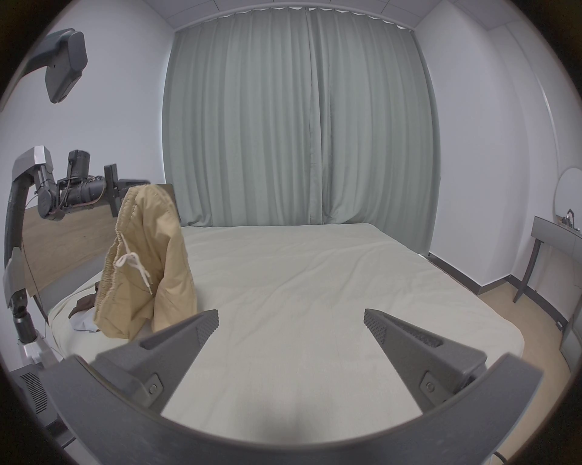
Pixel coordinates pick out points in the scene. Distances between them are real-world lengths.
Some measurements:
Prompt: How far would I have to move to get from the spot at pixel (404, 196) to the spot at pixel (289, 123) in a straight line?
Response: 1.29 metres

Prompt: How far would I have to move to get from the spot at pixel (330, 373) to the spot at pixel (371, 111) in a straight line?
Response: 1.75 metres

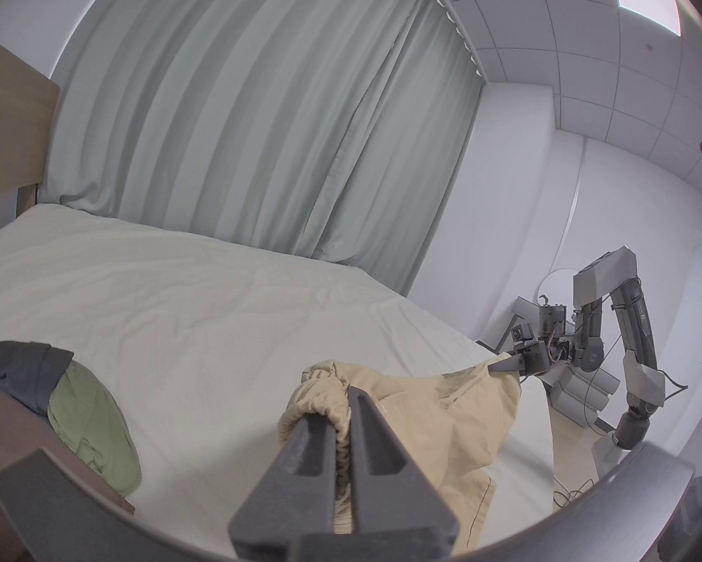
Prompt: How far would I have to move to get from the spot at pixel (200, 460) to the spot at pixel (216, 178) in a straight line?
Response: 1.08 metres

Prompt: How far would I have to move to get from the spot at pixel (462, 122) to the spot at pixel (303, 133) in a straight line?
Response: 1.76 metres

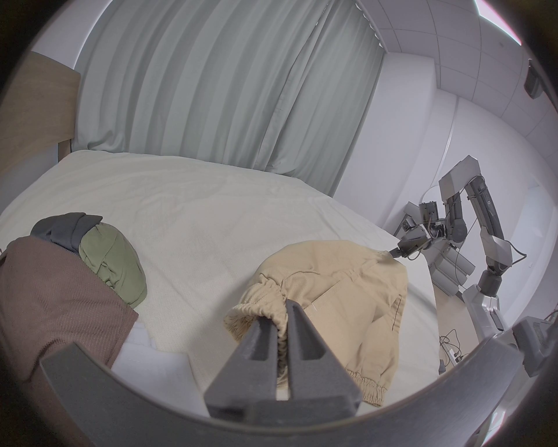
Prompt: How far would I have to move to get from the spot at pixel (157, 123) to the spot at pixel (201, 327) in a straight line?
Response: 1.13 metres

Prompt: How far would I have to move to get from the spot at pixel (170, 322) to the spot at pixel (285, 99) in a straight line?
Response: 1.46 metres

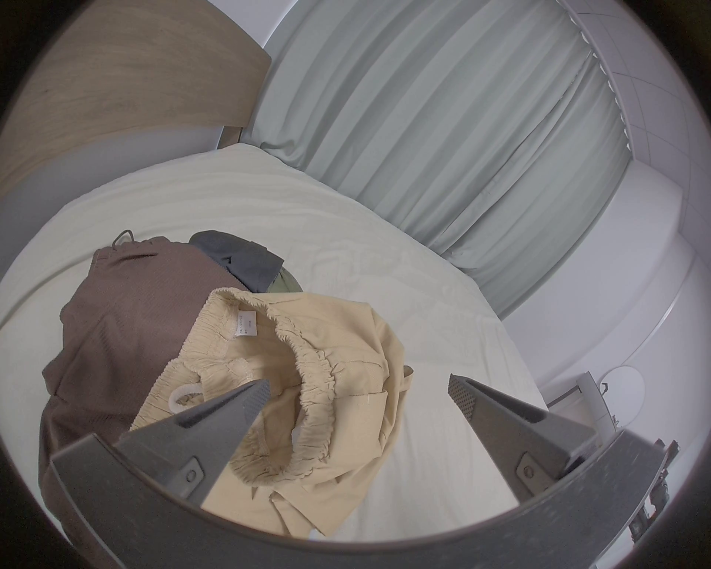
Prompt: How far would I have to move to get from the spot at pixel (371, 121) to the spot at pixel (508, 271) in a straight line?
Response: 1.63 metres

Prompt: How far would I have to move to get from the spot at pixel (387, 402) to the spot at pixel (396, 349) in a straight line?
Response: 0.08 metres

